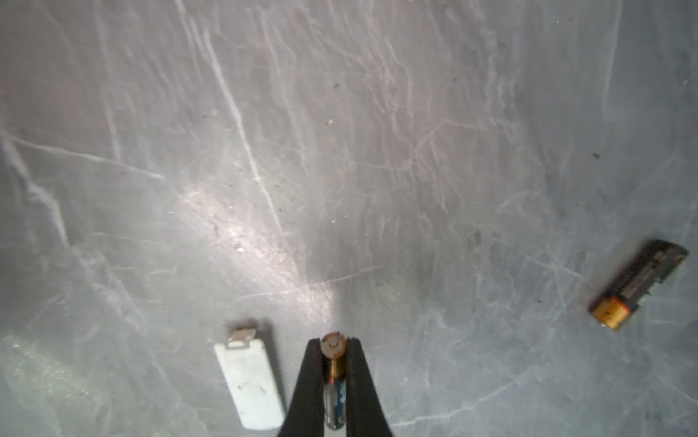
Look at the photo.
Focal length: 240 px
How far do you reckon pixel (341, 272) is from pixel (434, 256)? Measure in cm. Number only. 4.5
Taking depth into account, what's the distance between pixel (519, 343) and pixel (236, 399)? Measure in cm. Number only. 15.3
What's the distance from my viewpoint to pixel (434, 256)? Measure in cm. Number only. 11.7
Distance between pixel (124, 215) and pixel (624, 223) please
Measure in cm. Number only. 23.2
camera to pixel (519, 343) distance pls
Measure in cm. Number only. 12.7
